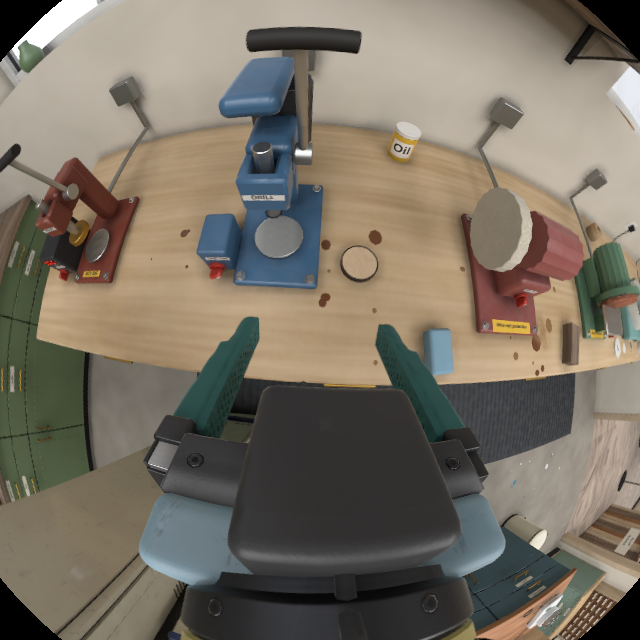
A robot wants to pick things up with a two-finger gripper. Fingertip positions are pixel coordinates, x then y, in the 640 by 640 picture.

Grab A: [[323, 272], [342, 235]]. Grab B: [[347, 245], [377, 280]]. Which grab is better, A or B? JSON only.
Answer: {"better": "B", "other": "misses"}

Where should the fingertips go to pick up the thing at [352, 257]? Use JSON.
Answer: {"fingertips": [[336, 253], [380, 275]]}

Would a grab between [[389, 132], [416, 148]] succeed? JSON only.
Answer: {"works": true}

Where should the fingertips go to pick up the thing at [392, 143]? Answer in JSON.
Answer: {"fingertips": [[389, 131], [420, 145]]}

